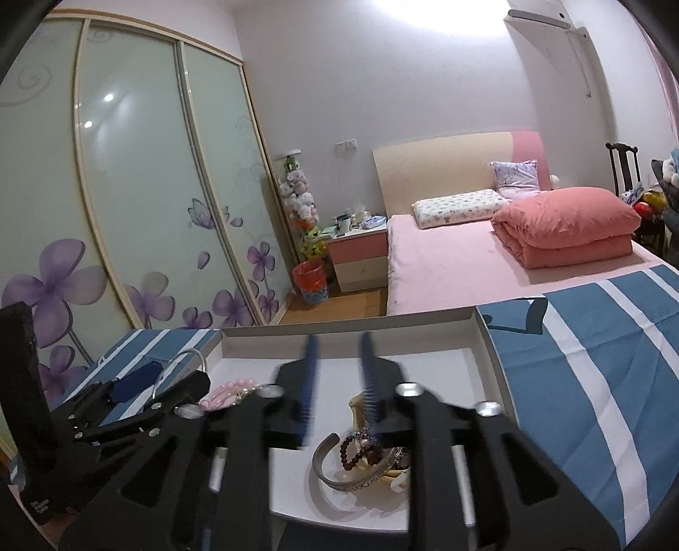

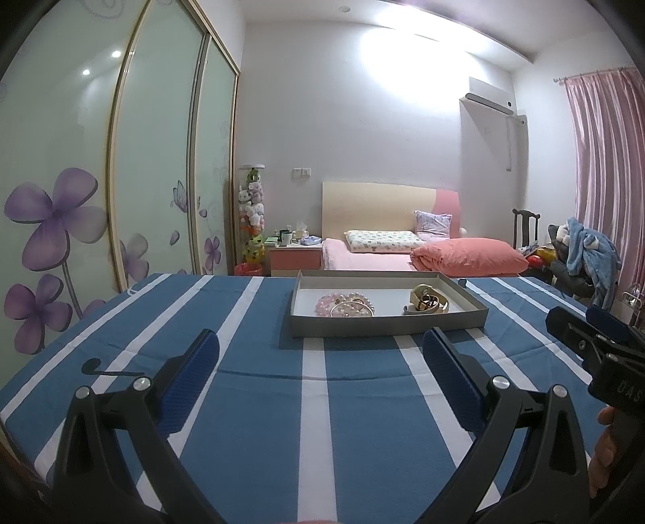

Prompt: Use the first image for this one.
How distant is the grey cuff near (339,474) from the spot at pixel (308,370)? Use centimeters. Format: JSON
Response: {"result_cm": 11.2}

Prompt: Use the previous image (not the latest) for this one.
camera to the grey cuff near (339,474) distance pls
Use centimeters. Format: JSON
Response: {"result_cm": 14.0}

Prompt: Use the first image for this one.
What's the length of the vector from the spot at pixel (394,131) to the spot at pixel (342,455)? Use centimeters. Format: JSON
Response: {"result_cm": 212.3}

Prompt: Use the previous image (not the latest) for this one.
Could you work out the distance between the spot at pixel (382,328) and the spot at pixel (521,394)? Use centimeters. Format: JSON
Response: {"result_cm": 15.9}

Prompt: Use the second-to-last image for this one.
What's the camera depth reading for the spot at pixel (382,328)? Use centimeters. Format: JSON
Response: {"result_cm": 27.4}

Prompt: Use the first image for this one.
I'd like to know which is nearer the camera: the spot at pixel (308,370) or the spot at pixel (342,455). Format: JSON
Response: {"result": "spot at pixel (308,370)"}

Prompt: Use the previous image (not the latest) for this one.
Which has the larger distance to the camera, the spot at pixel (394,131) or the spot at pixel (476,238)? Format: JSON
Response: {"result": "spot at pixel (394,131)"}

